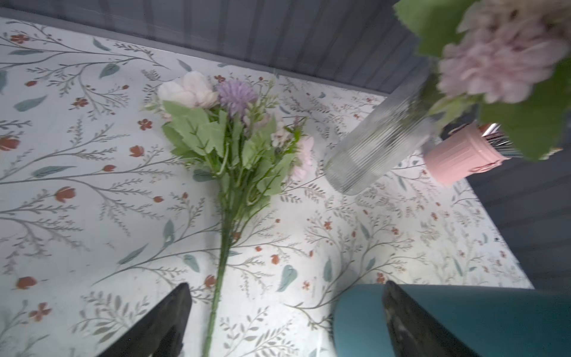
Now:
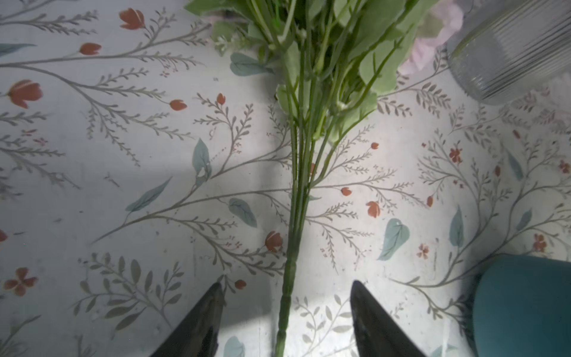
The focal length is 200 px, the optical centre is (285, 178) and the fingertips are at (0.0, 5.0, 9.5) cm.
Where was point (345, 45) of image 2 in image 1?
[249, 176]
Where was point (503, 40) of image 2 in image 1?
[353, 158]
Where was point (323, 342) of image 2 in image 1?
[237, 348]
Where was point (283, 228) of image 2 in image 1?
[216, 272]
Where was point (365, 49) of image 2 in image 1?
[258, 179]
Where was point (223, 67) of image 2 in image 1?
[188, 177]
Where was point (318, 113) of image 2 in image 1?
[236, 207]
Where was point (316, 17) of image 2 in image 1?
[236, 165]
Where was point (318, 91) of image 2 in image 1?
[236, 196]
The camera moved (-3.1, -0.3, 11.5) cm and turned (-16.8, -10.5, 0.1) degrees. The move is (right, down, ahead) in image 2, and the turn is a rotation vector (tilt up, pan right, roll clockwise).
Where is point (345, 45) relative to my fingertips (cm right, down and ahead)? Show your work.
In image 1: (249, 176)
Lens distortion: small, but non-square pixels can throw off triangulation
Estimated depth ≈ 10.4 cm
Right of the camera ≈ 3.1 cm
Down from the camera ≈ -6.5 cm
From the fingertips = (right, down, depth) - fingertips = (3.1, -6.5, 10.4) - (0.0, 5.0, 9.5) = (3.1, -11.5, 0.9) cm
Is that point where the fingertips would close? no
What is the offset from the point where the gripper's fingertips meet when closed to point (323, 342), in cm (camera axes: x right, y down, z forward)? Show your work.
In image 1: (237, 348)
Lens distortion: small
Without the rotation = (237, 348) rotated by (16.8, 10.5, -0.1) degrees = (280, 263)
Shift in y = 263 - 342 = -79 px
Pixels from centre = 263 - 178 = 85 px
Depth = (focal length · move down - pixels from centre · move ahead) / shift = (200 · (-0.3) - 85 · 11.5) / (-79) = (-60 - 977.5) / (-79) = -1037.5 / (-79) = 13.1 cm
Right of the camera ≈ 2.5 cm
Down from the camera ≈ 10.1 cm
From the fingertips = (right, down, depth) - fingertips = (2.5, 10.1, 13.1) - (0.0, 5.0, 9.5) = (2.5, 5.1, 3.6) cm
Is that point where the fingertips would close? no
